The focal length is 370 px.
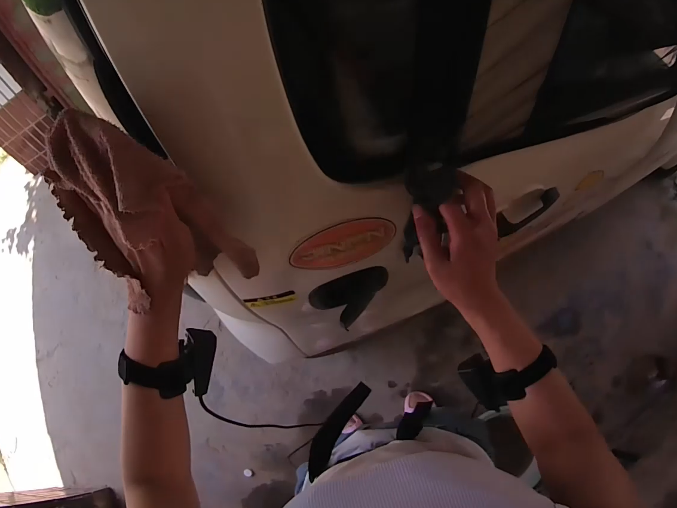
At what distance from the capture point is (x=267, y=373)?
1319 millimetres

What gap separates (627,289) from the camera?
110.1 cm

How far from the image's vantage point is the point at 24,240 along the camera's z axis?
1556 mm

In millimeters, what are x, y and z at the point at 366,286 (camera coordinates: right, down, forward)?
(44, 51, 579)

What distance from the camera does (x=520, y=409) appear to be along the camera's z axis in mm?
331

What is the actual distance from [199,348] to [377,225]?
259mm

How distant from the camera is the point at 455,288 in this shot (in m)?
0.34

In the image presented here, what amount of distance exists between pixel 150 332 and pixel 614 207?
5.077ft

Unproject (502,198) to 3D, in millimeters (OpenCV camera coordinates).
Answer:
(237, -77, 490)

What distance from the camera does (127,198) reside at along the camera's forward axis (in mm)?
193

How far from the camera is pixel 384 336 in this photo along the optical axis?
1.43 m

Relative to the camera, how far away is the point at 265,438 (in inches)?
49.16

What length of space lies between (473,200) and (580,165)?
384 mm

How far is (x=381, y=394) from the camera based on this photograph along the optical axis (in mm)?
1239

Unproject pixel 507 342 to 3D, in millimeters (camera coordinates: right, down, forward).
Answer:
(169, 92, 338)
